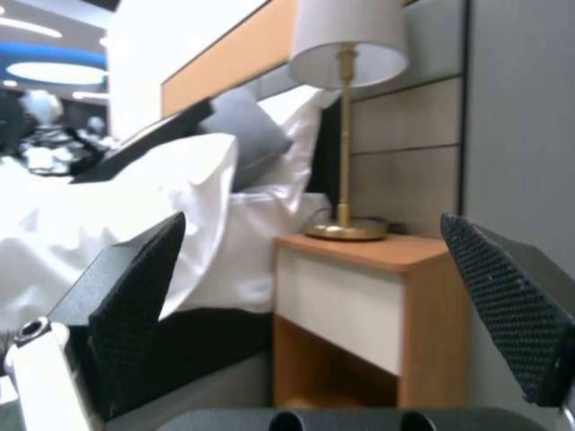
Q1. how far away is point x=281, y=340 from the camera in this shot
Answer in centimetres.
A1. 86.0 cm

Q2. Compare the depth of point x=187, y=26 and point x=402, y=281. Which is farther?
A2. point x=187, y=26

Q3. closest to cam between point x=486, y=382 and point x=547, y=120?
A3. point x=547, y=120

